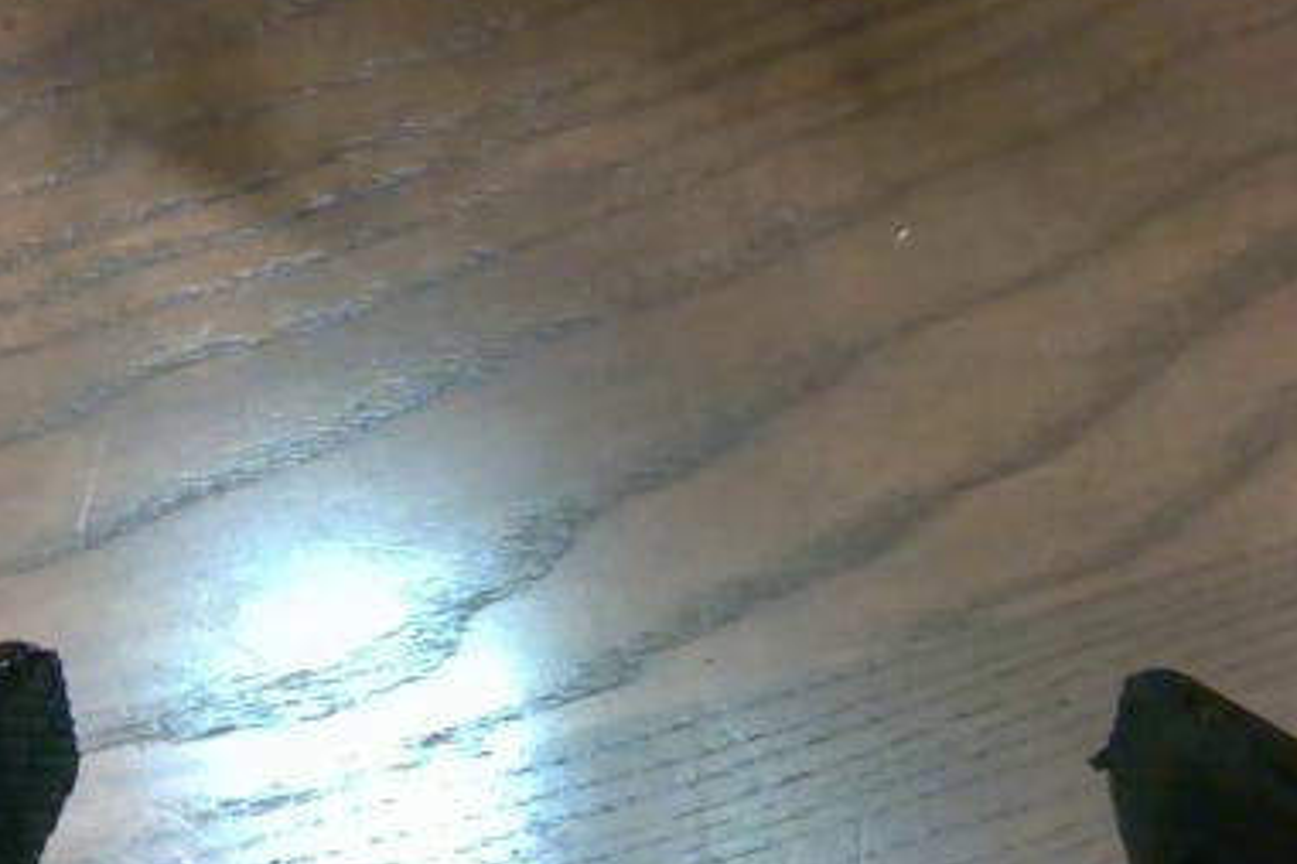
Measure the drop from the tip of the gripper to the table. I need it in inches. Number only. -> 2.5
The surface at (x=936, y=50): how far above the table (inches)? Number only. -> 0.0
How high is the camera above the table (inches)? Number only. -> 5.7
